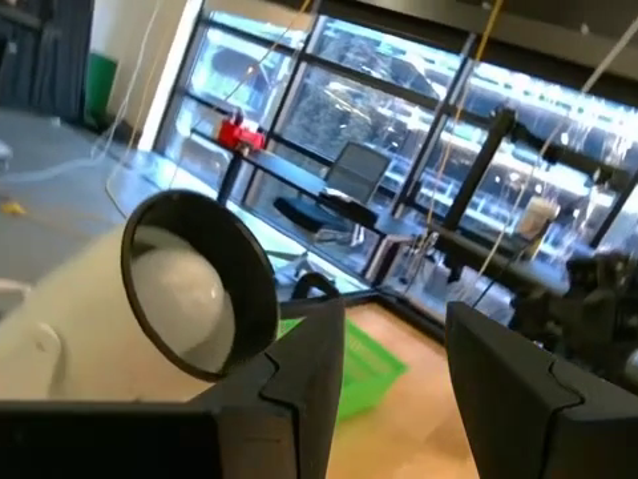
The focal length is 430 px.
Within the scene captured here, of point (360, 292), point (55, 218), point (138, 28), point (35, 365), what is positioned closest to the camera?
point (35, 365)

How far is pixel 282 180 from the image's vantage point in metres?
2.423

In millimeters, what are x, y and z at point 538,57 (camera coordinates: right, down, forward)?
(1595, -1317, 2995)

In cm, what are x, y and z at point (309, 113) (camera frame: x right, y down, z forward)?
(-8.6, -118.5, 409.7)

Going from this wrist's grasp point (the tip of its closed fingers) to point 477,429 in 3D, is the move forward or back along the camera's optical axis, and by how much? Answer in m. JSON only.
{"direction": "back", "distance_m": 0.027}

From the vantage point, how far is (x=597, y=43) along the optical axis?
264.2 centimetres

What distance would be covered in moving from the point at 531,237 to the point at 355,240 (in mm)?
1752

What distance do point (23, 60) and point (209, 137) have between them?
2.551 metres

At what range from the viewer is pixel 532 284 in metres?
1.085

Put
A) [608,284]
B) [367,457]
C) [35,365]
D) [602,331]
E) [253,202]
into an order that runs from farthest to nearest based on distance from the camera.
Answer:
[253,202] > [608,284] > [602,331] > [367,457] > [35,365]

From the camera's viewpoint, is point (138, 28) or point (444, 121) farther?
point (138, 28)

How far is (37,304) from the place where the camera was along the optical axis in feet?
0.771

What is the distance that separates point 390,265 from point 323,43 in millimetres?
2463

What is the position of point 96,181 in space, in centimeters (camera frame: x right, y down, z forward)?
(-179.0, -46.6, 361.8)

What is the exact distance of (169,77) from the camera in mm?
4727

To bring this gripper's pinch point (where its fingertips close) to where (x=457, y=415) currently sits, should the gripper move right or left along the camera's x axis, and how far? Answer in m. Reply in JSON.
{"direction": "right", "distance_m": 0.163}

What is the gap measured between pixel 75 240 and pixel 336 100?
7.996ft

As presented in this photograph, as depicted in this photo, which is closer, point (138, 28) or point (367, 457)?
point (367, 457)

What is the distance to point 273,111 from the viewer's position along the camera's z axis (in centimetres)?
430.4

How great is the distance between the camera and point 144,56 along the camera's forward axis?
15.503 ft

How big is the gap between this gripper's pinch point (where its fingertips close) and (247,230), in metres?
0.189

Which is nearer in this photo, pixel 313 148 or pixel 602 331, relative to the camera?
pixel 602 331

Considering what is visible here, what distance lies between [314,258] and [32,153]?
2412 mm

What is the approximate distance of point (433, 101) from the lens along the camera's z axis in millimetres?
3459

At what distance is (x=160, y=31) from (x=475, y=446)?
5344 mm

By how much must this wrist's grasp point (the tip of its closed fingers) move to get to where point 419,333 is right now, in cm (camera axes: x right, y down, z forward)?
(16.8, 15.4, 67.7)

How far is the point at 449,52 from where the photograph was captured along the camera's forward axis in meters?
3.351
